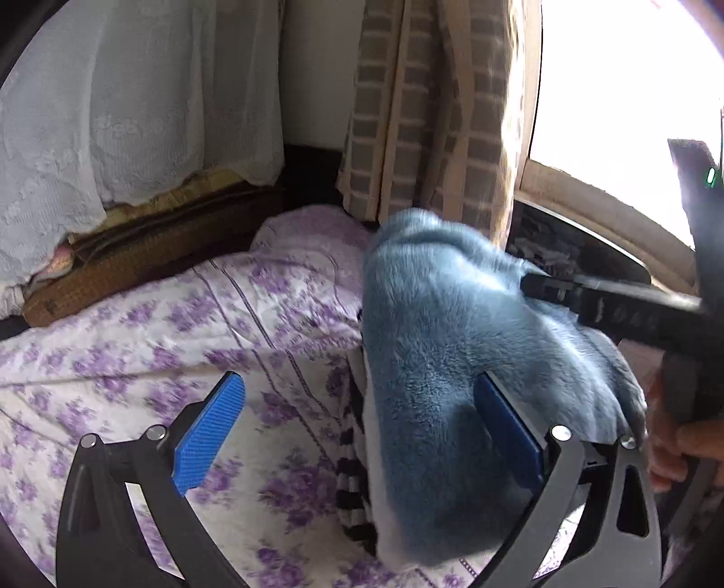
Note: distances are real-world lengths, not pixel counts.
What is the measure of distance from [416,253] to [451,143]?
0.227 metres

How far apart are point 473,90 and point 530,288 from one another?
26.3 cm

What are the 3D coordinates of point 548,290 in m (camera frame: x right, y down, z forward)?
(0.111, -0.003, 0.132)

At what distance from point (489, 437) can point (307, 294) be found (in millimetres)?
294

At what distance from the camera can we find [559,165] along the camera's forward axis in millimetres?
425

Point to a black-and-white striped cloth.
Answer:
(351, 475)

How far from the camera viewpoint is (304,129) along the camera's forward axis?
1.948 ft

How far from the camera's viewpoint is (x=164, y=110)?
346 mm

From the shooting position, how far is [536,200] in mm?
439

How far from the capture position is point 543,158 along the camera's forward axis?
17.27 inches

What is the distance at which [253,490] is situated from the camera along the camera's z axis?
184 mm

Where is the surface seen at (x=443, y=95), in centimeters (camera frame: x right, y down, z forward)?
(12.0, -27.7, 29.8)

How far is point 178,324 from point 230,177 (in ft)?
1.305

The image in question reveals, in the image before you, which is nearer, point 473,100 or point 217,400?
point 217,400

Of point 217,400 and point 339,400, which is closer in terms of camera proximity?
point 217,400

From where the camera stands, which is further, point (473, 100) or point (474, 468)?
point (473, 100)

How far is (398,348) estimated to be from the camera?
0.475 feet

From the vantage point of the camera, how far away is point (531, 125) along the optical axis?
403 mm
